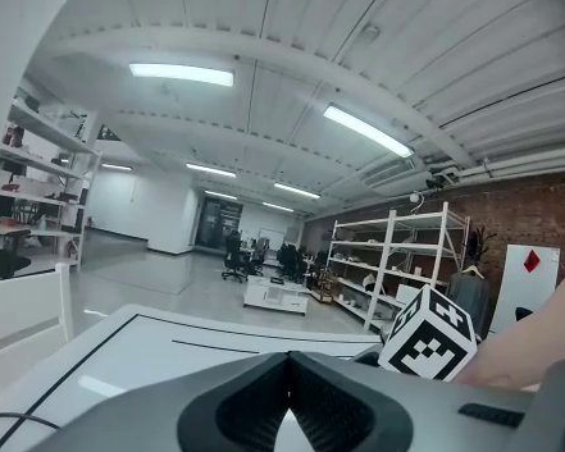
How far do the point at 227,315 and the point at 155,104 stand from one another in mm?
3533

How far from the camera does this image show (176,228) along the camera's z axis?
483.8 centimetres

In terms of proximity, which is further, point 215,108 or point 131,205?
point 131,205

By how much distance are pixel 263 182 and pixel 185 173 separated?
2129 mm

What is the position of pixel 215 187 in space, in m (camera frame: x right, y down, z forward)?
(-1.831, -1.093, 5.250)

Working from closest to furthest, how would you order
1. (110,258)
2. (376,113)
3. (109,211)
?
(376,113)
(110,258)
(109,211)

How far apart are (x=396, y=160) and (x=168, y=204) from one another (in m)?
5.29

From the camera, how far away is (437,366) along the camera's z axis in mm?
109

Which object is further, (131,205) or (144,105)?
(131,205)

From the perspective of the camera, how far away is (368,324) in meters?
2.70

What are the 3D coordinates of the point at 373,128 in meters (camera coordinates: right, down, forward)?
(0.986, -1.104, 1.966)

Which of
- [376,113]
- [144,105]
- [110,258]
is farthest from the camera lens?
[110,258]

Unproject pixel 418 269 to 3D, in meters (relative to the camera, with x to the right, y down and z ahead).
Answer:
(2.025, 0.589, 2.466)

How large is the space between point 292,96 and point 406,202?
9.107 ft

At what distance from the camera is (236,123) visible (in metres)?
3.15

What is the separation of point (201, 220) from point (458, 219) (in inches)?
218.17

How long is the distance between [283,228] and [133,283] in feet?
12.83

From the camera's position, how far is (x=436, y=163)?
2.51 metres

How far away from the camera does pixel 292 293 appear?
2822mm

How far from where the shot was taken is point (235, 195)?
532.7cm

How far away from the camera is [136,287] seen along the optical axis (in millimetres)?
2333

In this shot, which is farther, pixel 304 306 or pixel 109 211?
pixel 109 211

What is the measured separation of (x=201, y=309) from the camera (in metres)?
2.28
